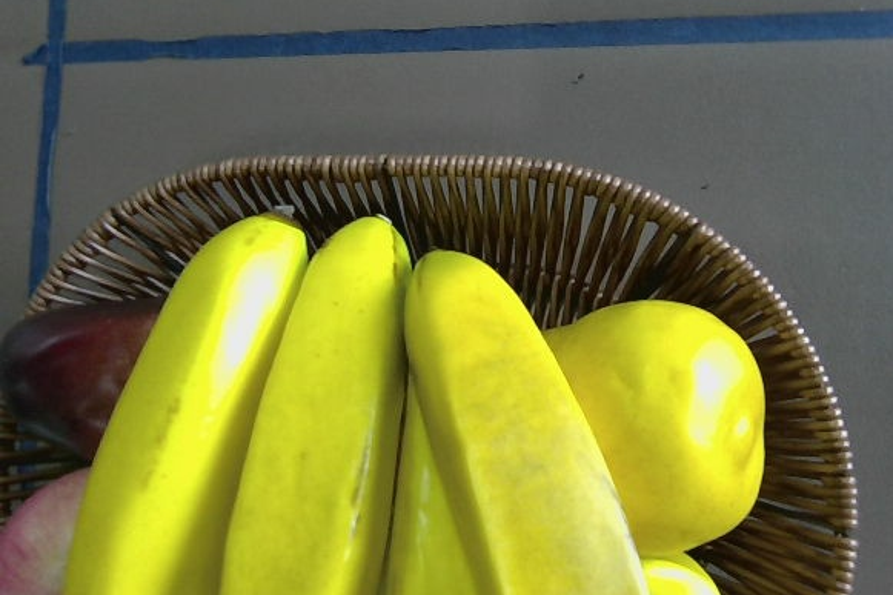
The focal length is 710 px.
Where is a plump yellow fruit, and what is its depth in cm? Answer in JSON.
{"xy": [664, 380], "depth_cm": 19.6}
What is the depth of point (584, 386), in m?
0.204
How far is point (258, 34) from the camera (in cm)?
30.7
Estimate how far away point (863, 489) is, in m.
0.256
